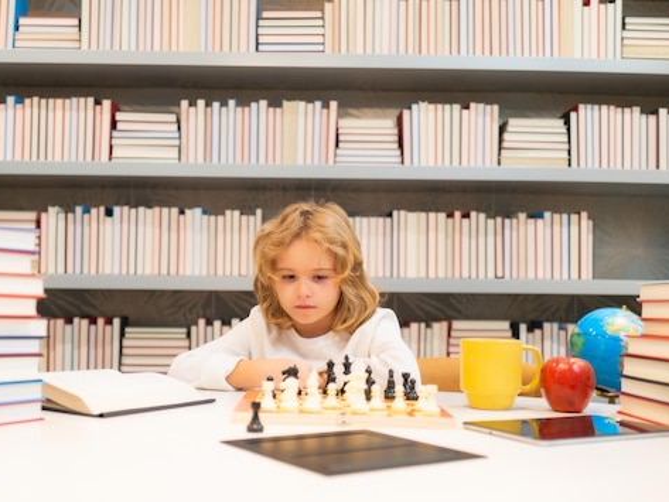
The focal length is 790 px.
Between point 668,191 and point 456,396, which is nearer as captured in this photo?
point 456,396

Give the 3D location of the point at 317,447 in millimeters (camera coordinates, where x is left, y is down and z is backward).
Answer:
(17, 195, -787)

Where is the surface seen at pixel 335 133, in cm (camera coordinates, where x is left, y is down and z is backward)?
(0, -42, -285)

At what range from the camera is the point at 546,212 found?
291cm

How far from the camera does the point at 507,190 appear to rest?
312 cm

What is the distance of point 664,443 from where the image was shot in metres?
0.91

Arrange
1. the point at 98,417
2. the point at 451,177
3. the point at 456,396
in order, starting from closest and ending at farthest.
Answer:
the point at 98,417 < the point at 456,396 < the point at 451,177

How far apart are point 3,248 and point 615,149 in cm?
242

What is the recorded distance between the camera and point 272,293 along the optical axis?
2055mm

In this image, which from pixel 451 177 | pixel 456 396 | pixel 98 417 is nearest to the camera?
pixel 98 417

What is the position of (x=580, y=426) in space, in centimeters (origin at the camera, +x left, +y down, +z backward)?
(-30, 21, -97)

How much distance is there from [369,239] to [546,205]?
806 millimetres

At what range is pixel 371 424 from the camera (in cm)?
96

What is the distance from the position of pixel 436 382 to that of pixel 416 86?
1.58 metres

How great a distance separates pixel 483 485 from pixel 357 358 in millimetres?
1154

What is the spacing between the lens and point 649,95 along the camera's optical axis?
10.4 ft

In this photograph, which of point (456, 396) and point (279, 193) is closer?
point (456, 396)

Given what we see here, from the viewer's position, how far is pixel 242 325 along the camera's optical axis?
2085 millimetres

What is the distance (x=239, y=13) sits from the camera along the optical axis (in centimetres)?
281

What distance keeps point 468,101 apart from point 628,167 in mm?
662

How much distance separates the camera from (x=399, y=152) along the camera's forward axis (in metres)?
2.86

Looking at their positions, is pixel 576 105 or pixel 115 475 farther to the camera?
pixel 576 105

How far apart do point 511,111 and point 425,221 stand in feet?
2.21
